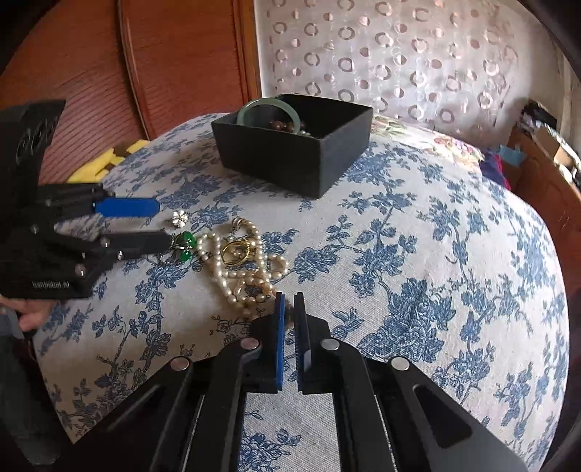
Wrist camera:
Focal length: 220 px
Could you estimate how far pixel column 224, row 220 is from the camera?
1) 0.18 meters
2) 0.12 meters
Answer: 1
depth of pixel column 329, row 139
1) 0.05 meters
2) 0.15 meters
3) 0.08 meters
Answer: 2
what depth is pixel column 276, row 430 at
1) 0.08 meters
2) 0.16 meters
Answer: 1
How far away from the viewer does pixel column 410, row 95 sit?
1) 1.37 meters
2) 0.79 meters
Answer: 1
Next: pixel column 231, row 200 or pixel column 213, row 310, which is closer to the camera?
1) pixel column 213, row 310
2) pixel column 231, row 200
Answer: 1
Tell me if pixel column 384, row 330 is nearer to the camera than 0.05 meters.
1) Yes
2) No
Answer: 2
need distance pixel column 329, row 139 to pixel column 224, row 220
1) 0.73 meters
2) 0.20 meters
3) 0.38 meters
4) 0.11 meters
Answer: 4
